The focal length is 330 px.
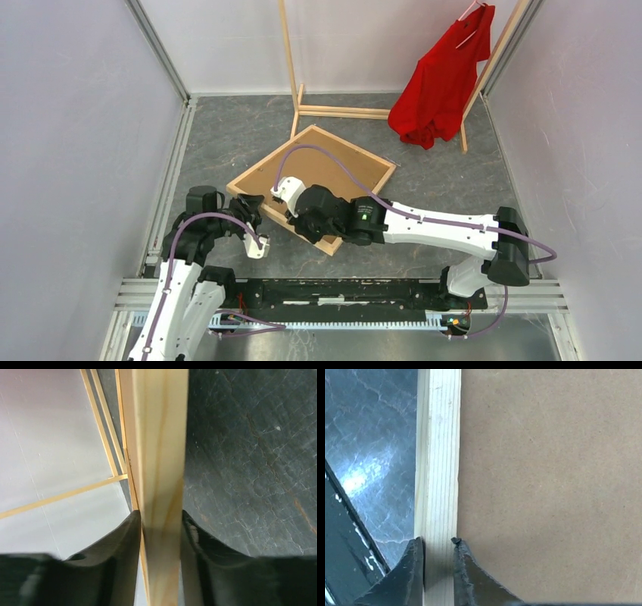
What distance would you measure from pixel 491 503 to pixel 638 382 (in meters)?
0.138

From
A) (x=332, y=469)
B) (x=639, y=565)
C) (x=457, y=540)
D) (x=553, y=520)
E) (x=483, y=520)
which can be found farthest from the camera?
(x=332, y=469)

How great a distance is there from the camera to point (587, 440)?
0.219 m

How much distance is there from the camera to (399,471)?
0.322 meters

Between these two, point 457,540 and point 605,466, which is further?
point 605,466

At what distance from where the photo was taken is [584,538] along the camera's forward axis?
0.213m

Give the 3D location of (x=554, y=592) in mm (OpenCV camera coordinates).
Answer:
(42, 63, 199)

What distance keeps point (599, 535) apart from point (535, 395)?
98mm

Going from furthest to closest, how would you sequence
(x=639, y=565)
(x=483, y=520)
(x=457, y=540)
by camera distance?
(x=639, y=565), (x=483, y=520), (x=457, y=540)

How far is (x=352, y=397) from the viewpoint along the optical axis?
321 mm

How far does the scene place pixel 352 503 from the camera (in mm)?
318

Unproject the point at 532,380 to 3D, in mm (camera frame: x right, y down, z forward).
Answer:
(28, -64, 204)

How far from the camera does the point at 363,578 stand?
316 millimetres

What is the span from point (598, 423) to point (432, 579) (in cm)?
14.9

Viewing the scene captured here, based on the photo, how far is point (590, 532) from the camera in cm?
21.6

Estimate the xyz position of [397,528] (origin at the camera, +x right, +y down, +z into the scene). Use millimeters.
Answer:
(-87, 42, 320)

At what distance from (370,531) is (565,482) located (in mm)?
202

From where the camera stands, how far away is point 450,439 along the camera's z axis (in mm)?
159

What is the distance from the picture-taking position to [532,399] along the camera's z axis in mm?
203

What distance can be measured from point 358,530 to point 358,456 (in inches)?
2.95

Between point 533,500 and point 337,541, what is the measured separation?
0.216 meters

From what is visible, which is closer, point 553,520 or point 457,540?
point 457,540

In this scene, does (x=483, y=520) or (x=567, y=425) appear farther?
(x=567, y=425)
